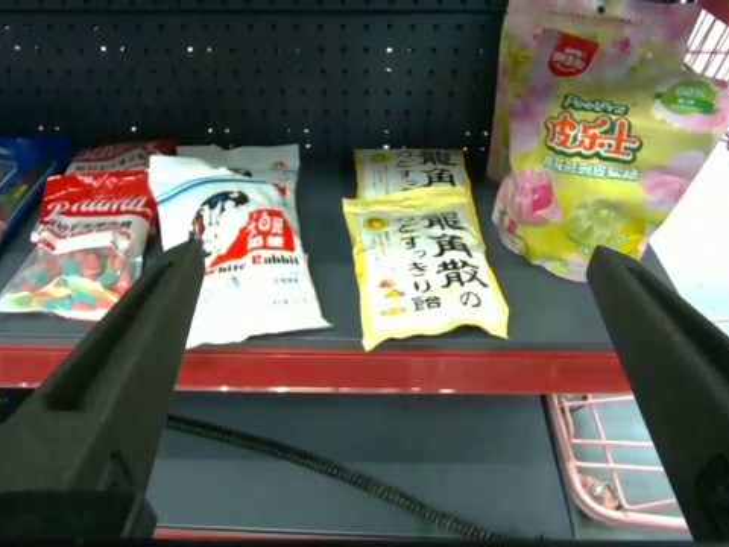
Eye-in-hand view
Question: What's the z-distance of the green-pink bag located at (606,137) from the camera? Report lengths in cm.
Answer: ~35.4 centimetres

Question: What's the z-distance of the white bag located at (249,242) from the camera? Report lengths in cm.
Answer: ~37.7 centimetres

Question: What's the z-distance of the yellow bag located at (426,260) from the camera? Report lengths in cm.
Answer: ~39.8 centimetres

Question: What's the z-distance of the point at (649,392) from the camera? Report lengths in cm.
Answer: ~10.4 centimetres

Question: What's the z-distance of the point at (12,272) from the camera? Report lengths in cm.
Answer: ~41.7 centimetres

Question: What's the z-distance of the point at (687,119) from the camera? Report lengths in cm.
Answer: ~32.4 centimetres

Question: How far is the point at (306,205) from where the picture was taken? Report lengths in cm.
Answer: ~47.8 centimetres

Question: Find the distance between the point at (324,435) and the camera. Report lengths in cm.
Answer: ~64.0 centimetres

